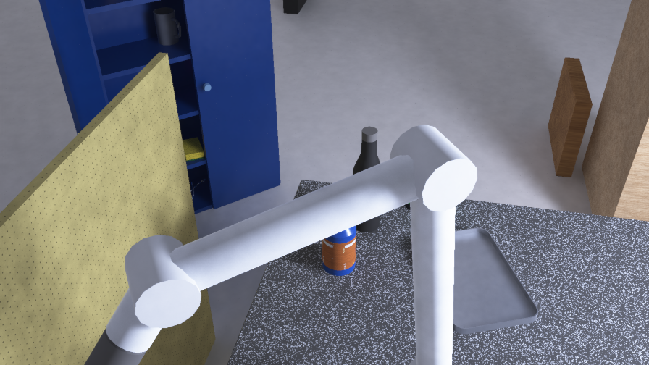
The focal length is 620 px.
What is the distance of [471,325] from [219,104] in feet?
4.426

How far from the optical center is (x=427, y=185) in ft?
1.910

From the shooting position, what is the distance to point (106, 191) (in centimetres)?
114.2

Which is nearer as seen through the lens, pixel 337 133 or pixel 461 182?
pixel 461 182

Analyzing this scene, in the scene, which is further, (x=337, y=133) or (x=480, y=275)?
(x=337, y=133)

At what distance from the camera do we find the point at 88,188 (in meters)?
1.080

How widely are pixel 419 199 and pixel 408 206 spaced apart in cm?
72.4

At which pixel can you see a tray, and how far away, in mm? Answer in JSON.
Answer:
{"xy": [486, 286], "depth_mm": 1157}

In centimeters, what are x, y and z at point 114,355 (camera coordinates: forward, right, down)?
(59.5, -20.3, 16.7)

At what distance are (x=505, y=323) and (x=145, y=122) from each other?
799 mm

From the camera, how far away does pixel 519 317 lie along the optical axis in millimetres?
1096

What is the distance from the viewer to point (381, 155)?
268.9cm

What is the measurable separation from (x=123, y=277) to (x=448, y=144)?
2.839ft

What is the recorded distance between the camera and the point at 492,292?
1.145 m

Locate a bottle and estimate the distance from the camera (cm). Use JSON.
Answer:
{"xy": [340, 252], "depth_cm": 114.8}

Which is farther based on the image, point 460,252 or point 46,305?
point 460,252

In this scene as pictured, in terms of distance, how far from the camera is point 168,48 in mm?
2046

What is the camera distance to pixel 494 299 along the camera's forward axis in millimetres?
1131

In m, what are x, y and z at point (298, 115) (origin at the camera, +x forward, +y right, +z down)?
(2.965, -0.127, -0.323)
